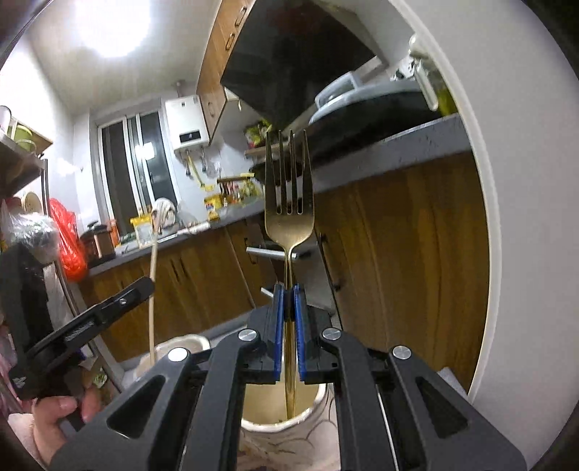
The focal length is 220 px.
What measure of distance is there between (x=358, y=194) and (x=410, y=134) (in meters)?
0.171

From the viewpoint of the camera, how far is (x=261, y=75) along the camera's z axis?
1.005m

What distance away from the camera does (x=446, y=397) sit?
41 mm

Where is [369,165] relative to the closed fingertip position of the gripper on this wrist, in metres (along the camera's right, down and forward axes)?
(0.125, -0.146, 0.183)

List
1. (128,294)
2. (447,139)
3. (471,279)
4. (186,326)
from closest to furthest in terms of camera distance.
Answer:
(128,294)
(447,139)
(471,279)
(186,326)

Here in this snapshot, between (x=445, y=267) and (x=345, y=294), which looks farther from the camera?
(x=345, y=294)

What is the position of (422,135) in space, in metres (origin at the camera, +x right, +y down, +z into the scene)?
(0.166, -0.126, 0.216)

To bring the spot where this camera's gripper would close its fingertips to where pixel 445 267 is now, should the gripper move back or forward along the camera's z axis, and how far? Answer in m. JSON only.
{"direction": "forward", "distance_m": 0.142}

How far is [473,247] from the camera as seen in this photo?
0.220 m

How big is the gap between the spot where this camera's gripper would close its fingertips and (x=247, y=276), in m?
1.453

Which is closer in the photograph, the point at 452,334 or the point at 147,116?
the point at 452,334

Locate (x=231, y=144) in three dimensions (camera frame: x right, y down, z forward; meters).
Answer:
(-0.492, -0.829, 1.812)

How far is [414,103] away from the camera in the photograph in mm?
283

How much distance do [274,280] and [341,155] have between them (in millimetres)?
703

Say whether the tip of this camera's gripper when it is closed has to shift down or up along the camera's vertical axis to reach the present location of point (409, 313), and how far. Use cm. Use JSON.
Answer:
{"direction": "down", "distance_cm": 10.7}

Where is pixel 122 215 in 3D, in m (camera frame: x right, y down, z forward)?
(-1.565, -0.212, 1.699)

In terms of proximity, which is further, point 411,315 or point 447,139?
point 411,315

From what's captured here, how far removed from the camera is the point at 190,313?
137.7cm

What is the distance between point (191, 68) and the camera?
5.080 ft

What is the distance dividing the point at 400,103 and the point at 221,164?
1917 millimetres

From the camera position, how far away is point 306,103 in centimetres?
106.3

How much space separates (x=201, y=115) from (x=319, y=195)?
186.9cm

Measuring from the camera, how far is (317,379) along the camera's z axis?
0.220ft

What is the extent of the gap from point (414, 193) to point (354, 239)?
179 mm

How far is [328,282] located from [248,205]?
1.469 feet

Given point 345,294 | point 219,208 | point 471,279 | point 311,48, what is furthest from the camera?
point 219,208

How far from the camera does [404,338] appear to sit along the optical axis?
386 millimetres
